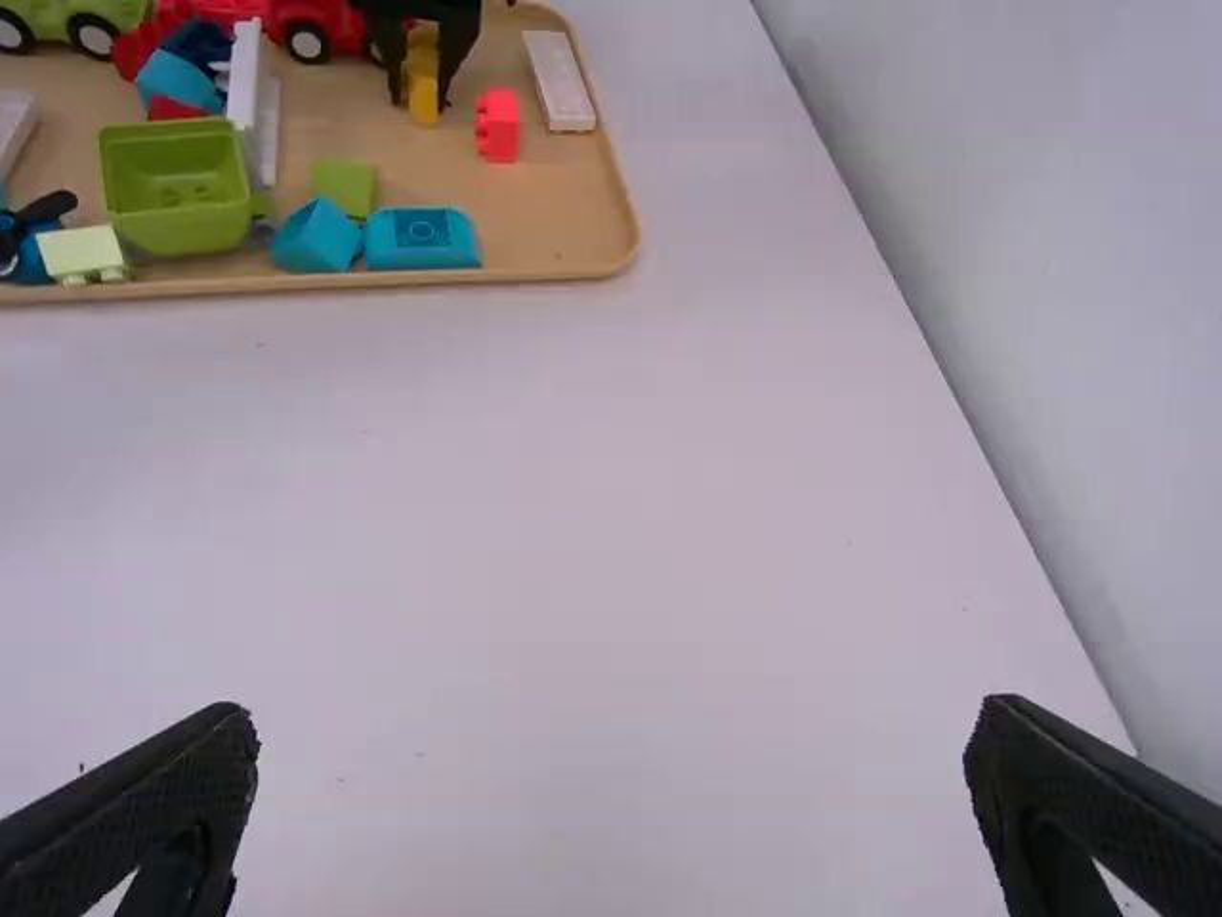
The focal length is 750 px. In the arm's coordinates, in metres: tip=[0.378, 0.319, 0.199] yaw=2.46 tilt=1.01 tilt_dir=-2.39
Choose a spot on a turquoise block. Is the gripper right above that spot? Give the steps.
Turquoise block: at (405, 237)
Where the gripper would land: (496, 862)
Offset right in the picture ≈ -0.076 m
Offset up in the picture ≈ 0.303 m
Picture right, in the arm's axes = (cos(yaw), sin(yaw)) = (cos(2.46), sin(2.46)) = (-0.777, 0.630)
Picture up, in the arm's axes = (-sin(yaw), cos(yaw)) = (-0.630, -0.777)
Move = offset right * picture right + offset up * picture up = -0.076 * (-0.777, 0.630) + 0.303 * (-0.630, -0.777) = (-0.132, -0.283) m
New position = tip + move = (0.378, 0.319) + (-0.132, -0.283) = (0.246, 0.036) m
Distance to move = sqrt((-0.132)^2 + (-0.283)^2) = 0.312 m
Lined up (within 0.02 m)? 0.312 >= 0.02, so no
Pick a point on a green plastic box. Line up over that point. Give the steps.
Green plastic box: at (176, 182)
Where the gripper would land: (496, 862)
Offset right in the picture ≈ -0.198 m
Offset up in the picture ≈ 0.317 m
Picture right, in the arm's axes = (cos(yaw), sin(yaw)) = (cos(2.46), sin(2.46)) = (-0.777, 0.630)
Picture up, in the arm's axes = (-sin(yaw), cos(yaw)) = (-0.630, -0.777)
Move = offset right * picture right + offset up * picture up = -0.198 * (-0.777, 0.630) + 0.317 * (-0.630, -0.777) = (-0.046, -0.371) m
New position = tip + move = (0.378, 0.319) + (-0.046, -0.371) = (0.332, -0.052) m
Distance to move = sqrt((-0.046)^2 + (-0.371)^2) = 0.374 m
Lined up to begin with (within 0.02 m)? 0.374 >= 0.02, so no
